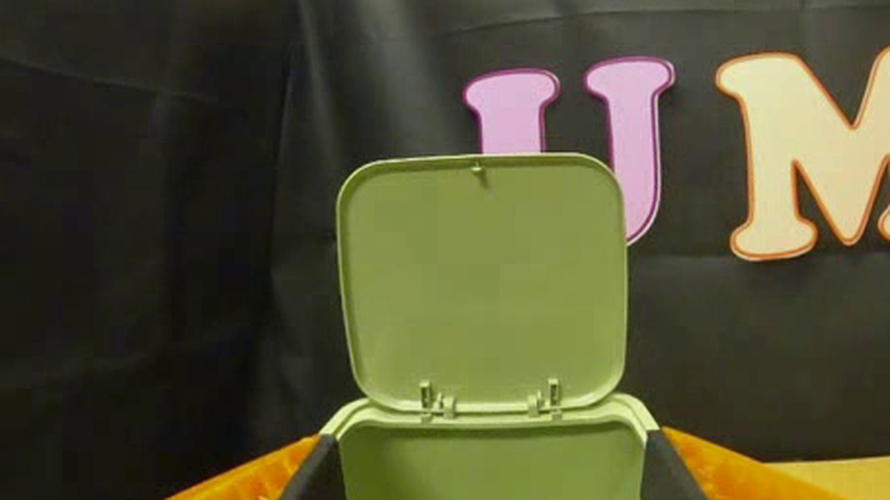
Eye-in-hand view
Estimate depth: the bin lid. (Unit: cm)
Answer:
39.0
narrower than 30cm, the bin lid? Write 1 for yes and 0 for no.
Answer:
1
